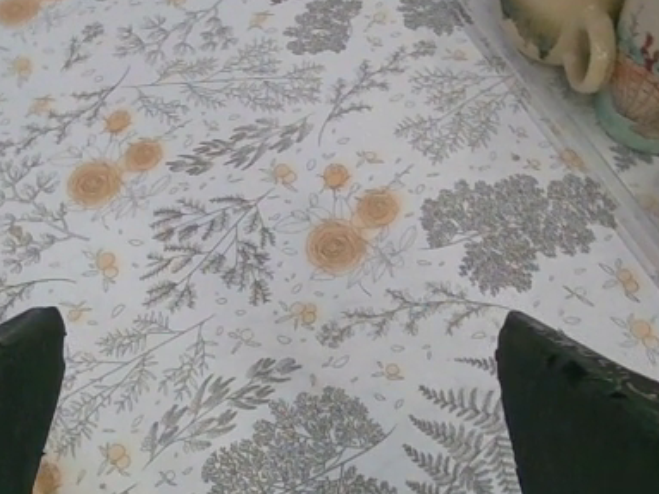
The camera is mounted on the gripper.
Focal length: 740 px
Prompt: Estimate, in the real 3D scene, the distance from the point at <577, 248> to the point at <551, 475>.
Response: 39.9 cm

Prompt: What distance separates the point at <565, 384> from the camera?
Response: 11.5 cm

Prompt: Depth estimate for the point at <527, 367>, please.
Response: 13.4 cm

Prompt: I'd like to know the distance between the point at <209, 364> and the point at <319, 143>.
Response: 18.0 cm

